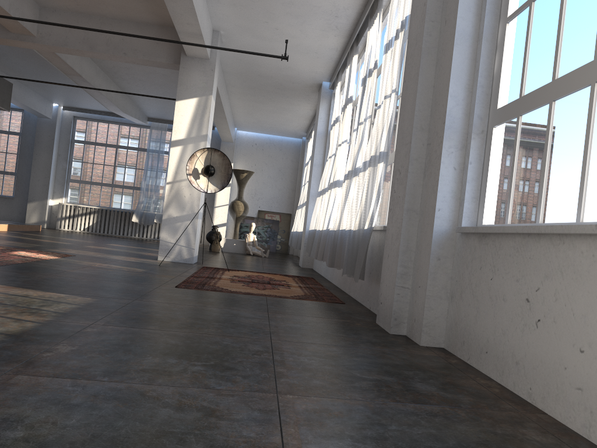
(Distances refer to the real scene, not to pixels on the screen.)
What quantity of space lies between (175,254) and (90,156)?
1020cm

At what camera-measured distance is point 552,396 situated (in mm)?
2327

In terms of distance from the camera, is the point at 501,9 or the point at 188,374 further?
the point at 501,9

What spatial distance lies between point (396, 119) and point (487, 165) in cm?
221

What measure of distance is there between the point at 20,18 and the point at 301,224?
293 inches

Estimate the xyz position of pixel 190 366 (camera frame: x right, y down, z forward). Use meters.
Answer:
(-0.62, 0.63, 2.47)

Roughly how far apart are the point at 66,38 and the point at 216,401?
859cm

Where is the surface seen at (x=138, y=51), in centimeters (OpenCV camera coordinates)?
(-309, -312, 877)

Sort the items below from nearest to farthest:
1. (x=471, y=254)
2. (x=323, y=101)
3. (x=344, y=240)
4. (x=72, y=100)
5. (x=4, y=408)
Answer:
(x=4, y=408) → (x=471, y=254) → (x=344, y=240) → (x=323, y=101) → (x=72, y=100)

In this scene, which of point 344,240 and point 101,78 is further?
point 101,78

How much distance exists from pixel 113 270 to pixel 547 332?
532cm

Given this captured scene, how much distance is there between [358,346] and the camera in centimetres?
338

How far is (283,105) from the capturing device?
43.7 ft

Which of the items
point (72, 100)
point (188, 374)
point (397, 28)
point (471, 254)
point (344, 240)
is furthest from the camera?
point (72, 100)

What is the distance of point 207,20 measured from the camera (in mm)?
7944

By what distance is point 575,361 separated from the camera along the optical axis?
220cm

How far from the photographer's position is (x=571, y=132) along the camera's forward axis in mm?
2622

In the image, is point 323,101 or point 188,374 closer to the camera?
point 188,374

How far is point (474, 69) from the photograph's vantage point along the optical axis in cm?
369

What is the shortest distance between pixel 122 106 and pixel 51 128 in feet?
13.7

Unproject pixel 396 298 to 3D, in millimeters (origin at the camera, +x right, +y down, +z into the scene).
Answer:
(594, 491, 4017)

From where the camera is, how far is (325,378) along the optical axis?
2.52m

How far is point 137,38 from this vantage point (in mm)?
8762
